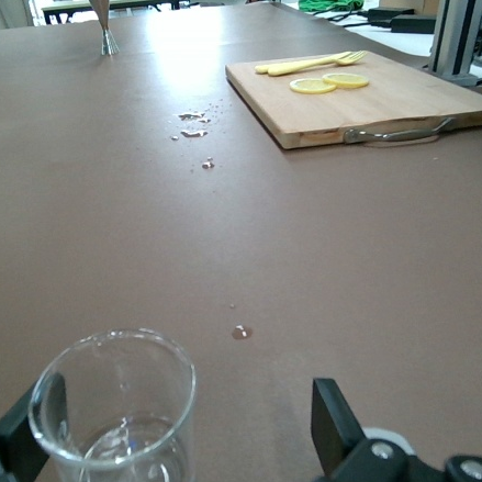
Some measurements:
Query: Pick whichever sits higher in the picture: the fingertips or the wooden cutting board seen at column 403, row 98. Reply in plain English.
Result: The wooden cutting board seen at column 403, row 98 is higher in the picture.
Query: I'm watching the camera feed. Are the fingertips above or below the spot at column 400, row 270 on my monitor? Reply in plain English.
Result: The fingertips appear below the spot at column 400, row 270 in the frame.
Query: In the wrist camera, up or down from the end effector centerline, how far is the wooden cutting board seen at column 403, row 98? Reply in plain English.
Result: That's 172 mm up, gripper frame.
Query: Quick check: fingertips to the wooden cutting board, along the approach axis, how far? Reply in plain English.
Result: Roughly 325 mm ahead of the tips.
